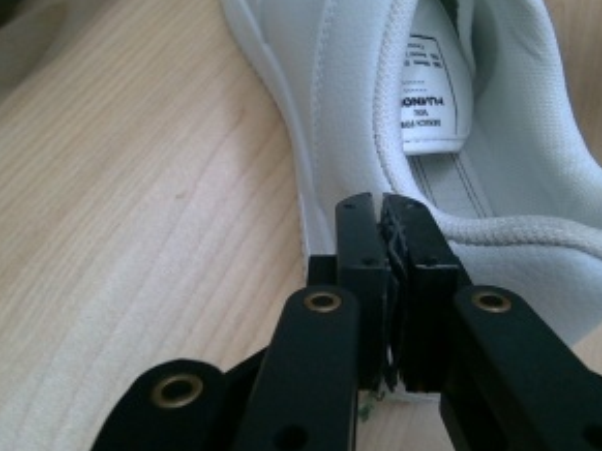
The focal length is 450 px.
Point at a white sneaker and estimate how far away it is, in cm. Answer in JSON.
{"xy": [565, 238], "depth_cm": 9.7}
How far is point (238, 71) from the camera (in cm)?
21.4
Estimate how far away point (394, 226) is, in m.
0.099
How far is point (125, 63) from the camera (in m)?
0.198
